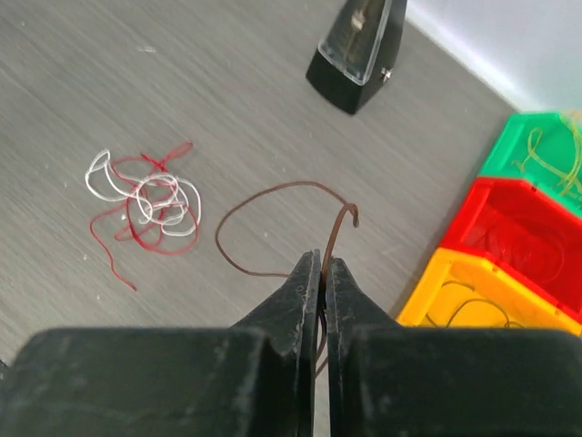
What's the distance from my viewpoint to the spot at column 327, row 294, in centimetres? 10.3
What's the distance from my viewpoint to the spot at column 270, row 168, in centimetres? 53.0
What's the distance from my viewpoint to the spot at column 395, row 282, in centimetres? 50.0
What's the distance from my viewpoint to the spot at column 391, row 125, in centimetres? 56.0
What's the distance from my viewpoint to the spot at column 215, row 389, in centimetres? 3.2
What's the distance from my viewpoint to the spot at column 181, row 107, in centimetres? 54.5
